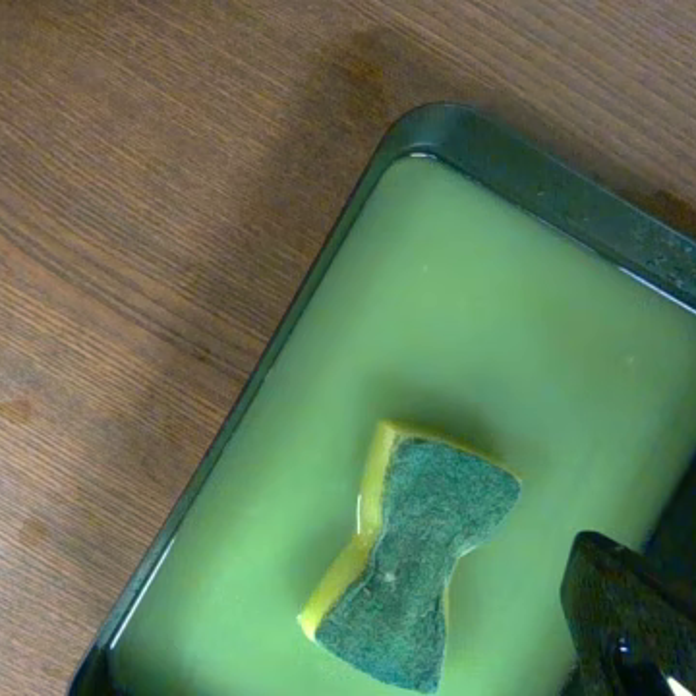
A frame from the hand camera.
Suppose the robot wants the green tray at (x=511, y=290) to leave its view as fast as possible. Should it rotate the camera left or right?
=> left
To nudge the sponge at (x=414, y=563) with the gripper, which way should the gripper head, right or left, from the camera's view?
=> right
